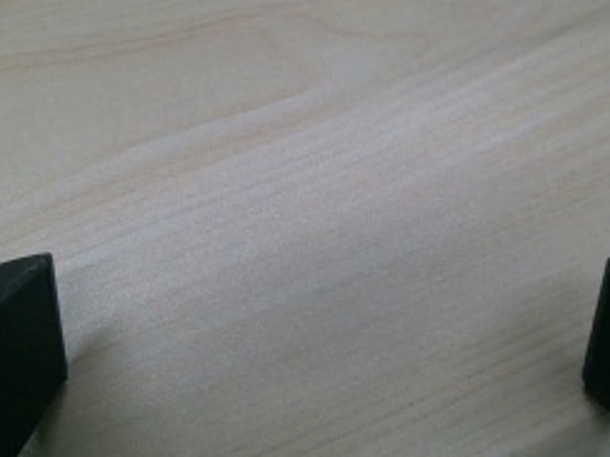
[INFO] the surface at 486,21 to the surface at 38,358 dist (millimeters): 132
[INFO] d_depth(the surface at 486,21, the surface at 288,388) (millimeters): 45
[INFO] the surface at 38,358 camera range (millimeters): 78
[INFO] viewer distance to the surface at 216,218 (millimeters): 115
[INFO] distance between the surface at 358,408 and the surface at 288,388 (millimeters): 13
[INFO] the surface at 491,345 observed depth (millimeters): 106
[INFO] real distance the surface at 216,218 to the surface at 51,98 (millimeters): 53
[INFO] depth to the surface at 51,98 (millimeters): 128
